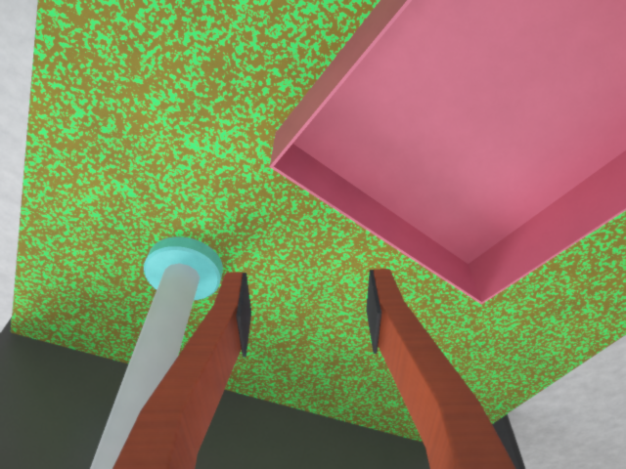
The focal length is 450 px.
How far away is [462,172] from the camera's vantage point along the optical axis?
1.490 ft

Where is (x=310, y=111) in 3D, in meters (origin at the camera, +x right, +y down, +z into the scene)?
(-0.002, -0.099, 0.363)

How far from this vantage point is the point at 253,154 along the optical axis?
1.472ft

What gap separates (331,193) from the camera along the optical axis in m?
0.420

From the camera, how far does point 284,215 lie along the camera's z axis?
49.7 centimetres

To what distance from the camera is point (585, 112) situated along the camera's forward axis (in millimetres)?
412

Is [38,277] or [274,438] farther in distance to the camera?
[274,438]

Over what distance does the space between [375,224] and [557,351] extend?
1.299 feet

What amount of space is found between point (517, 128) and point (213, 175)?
0.301 m

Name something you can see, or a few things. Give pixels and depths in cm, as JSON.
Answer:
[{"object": "bin", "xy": [469, 132], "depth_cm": 42.6}]

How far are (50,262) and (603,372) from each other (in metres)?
2.288

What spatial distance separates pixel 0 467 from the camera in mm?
526

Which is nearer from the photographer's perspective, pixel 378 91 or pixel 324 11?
pixel 324 11

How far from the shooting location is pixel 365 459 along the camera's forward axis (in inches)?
29.37

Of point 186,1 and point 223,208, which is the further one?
point 223,208

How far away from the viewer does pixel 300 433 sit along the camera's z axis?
72.8 cm

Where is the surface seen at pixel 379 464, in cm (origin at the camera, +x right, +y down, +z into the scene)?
(11.0, 38.5, 75.1)

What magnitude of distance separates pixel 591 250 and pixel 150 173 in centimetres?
50.2
